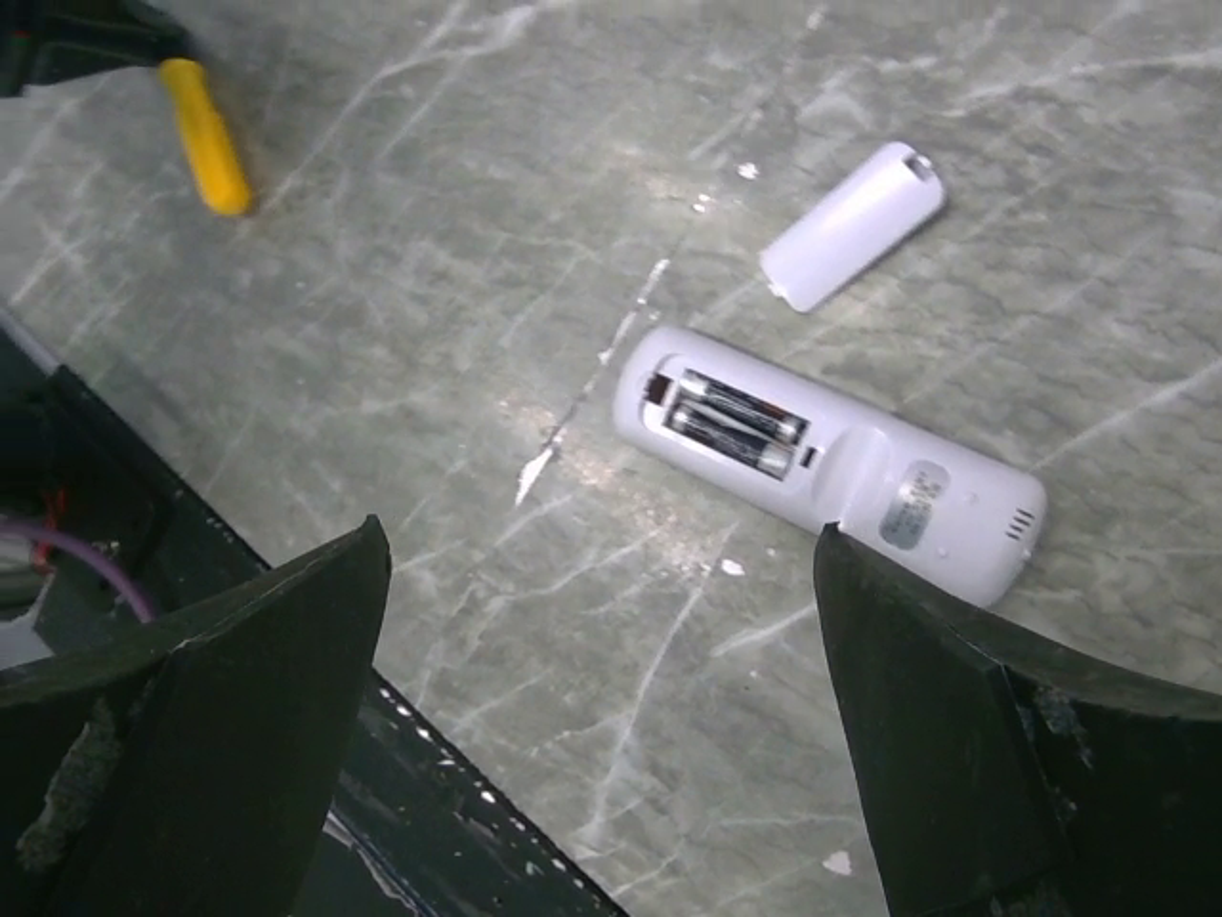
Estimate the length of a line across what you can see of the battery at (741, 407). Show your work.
True span ≈ 4.5 cm
Endpoints: (680, 379), (801, 435)
Span in the image = √((801 - 680)² + (435 - 379)²) = 133 px
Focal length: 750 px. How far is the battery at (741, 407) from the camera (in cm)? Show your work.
Depth = focal length · true span / span in the image = 750 · 4.5 / 133 = 25.4 cm
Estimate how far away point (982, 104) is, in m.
0.241
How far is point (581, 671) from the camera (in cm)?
29.2
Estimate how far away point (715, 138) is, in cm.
27.4
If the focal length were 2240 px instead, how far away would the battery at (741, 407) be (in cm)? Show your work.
Depth = focal length · true span / span in the image = 2240 · 4.5 / 133 = 75.8 cm
